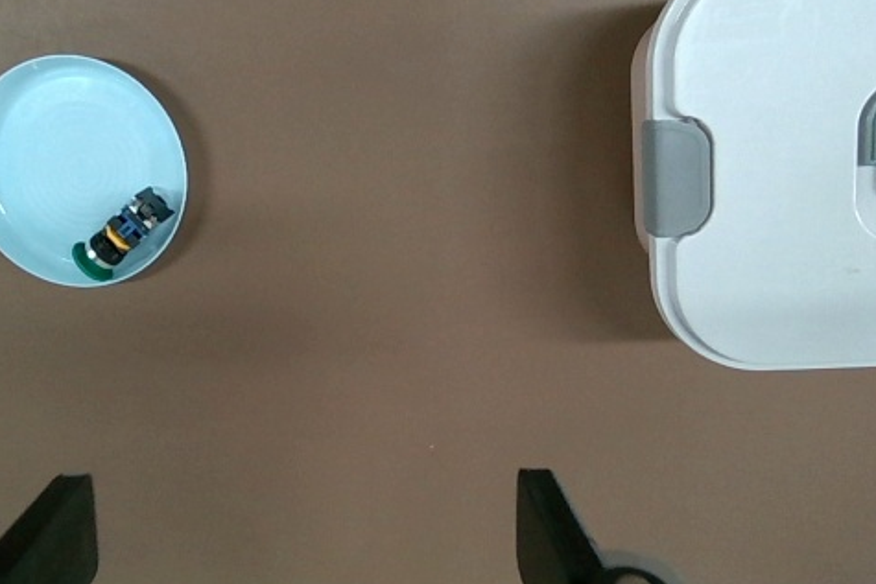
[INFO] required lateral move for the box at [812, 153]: Right.
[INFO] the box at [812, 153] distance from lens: 37.9 centimeters.
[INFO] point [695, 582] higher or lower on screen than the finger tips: Lower.
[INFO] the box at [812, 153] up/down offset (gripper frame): Up by 7.5 centimeters.
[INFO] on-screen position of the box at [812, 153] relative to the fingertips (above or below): Above.
